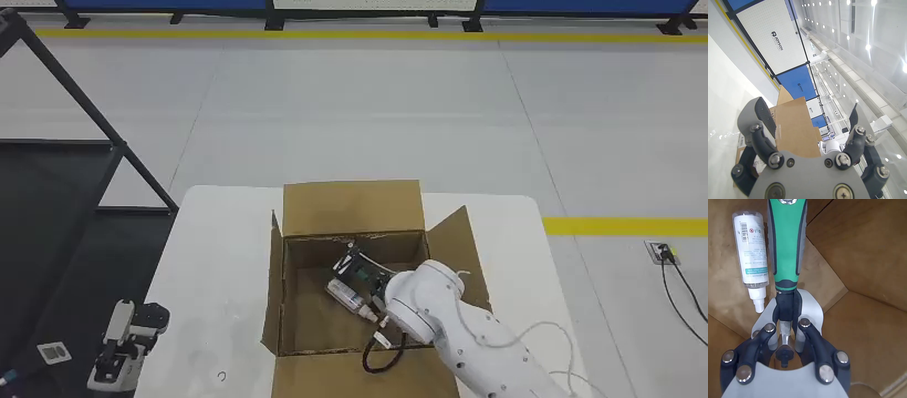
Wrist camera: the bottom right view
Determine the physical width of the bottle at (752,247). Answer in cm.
3.9cm
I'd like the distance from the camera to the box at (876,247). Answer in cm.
10.4cm
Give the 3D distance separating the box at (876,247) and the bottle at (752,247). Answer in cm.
14.5cm
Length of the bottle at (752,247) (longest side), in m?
0.149m
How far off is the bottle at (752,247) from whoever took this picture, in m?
0.148m
